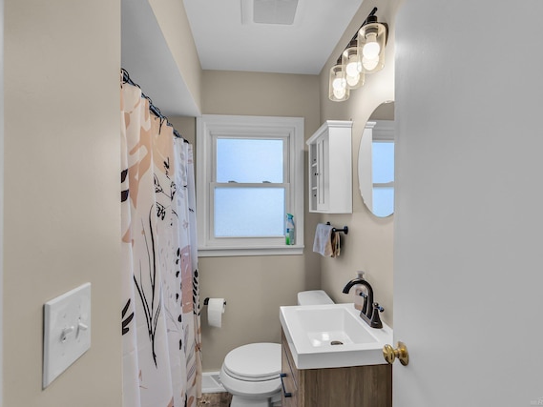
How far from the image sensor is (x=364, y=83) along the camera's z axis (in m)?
1.54

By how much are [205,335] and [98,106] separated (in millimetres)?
2164

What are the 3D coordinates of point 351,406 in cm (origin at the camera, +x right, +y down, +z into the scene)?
(30, 76, 110)

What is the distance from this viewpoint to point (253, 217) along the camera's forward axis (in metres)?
2.51

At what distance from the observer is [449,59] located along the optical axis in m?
0.62

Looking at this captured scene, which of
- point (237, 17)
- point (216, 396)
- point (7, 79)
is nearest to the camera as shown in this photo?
point (7, 79)

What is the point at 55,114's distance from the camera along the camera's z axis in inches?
19.5

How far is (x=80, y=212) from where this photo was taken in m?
0.57

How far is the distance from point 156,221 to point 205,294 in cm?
140

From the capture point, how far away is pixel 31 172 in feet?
1.46

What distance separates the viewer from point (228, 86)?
94.2 inches

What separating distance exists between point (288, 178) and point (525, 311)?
6.88 feet

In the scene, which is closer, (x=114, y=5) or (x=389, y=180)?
(x=114, y=5)

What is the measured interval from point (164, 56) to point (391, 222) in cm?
128

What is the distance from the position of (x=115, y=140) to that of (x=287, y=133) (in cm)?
187

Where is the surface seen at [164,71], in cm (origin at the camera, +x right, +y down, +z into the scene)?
(-54, -67, 150)

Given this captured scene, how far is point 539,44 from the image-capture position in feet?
1.39

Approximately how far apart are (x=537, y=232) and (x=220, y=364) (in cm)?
242

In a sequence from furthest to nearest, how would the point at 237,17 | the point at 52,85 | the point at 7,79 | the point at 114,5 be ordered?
1. the point at 237,17
2. the point at 114,5
3. the point at 52,85
4. the point at 7,79

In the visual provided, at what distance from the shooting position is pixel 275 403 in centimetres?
202

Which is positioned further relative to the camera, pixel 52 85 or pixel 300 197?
pixel 300 197

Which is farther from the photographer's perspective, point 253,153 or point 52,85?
point 253,153

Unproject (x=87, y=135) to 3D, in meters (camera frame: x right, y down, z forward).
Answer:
(-0.37, -0.13, 0.60)
